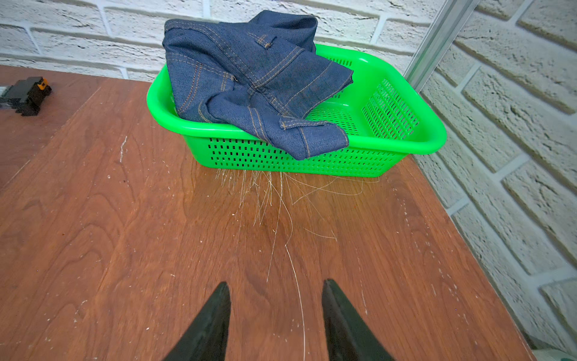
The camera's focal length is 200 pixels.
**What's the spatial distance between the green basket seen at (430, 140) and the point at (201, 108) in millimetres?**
268 mm.

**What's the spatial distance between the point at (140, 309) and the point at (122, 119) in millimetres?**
283 mm.

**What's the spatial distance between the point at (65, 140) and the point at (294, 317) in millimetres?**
378 mm.

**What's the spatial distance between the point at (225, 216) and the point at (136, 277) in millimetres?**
100 mm.

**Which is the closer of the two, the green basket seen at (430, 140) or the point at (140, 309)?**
The point at (140, 309).

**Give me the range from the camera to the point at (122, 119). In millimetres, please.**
331 mm.

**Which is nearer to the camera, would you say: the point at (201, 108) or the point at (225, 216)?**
The point at (201, 108).

